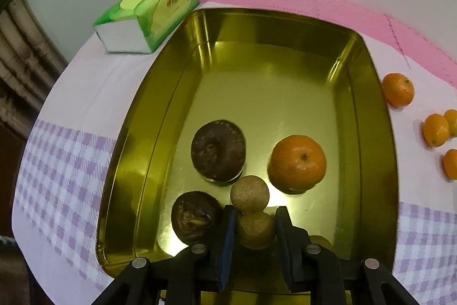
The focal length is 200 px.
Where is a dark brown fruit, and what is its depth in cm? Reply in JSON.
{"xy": [218, 150], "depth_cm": 12.1}
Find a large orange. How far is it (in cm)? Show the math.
Location: (297, 163)
Edges: (281, 140), (310, 189)
Size in pixels = sqrt((310 - 281)^2 + (189 - 140)^2) = 57 px
True size ≈ 3.7 cm
Distance from the camera = focal length * true size / size in pixels = 200 * 3.7 / 57 = 13.0 cm
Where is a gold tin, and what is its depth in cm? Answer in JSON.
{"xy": [375, 142], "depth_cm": 12.8}
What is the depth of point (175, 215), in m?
0.11
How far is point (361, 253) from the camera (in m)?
0.12
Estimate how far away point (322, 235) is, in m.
0.13
